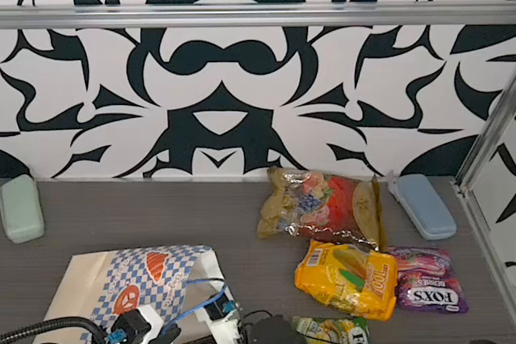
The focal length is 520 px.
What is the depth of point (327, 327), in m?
0.963
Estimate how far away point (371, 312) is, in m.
0.983
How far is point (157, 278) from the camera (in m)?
0.769
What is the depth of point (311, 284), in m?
0.999
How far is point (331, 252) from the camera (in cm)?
103.3
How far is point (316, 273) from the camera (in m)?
1.012
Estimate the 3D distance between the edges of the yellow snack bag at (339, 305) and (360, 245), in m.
0.136
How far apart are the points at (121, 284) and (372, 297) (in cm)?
47.2
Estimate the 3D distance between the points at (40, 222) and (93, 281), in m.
0.328
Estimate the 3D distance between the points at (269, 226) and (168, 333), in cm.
50.9
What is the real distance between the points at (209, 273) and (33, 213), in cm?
48.7
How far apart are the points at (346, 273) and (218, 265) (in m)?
0.308
